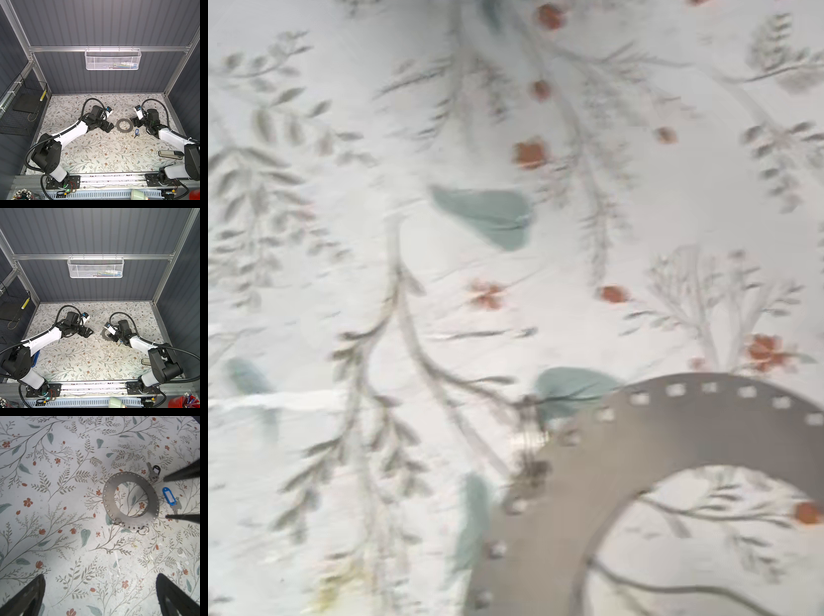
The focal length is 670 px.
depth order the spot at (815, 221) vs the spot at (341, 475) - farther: spot at (815, 221)
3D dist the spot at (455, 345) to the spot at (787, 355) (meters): 0.101
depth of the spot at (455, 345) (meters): 0.198
